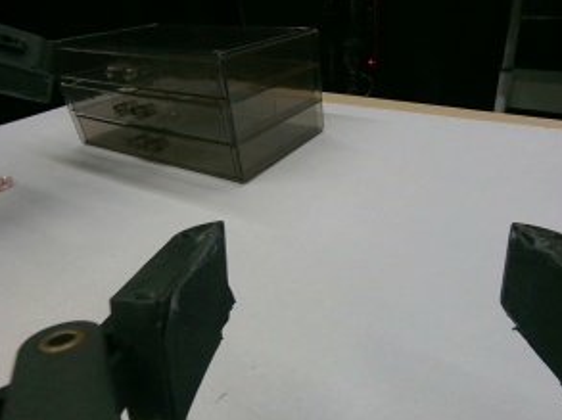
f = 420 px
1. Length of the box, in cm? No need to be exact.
Roughly 26cm.
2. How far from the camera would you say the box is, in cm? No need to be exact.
Roughly 33cm.
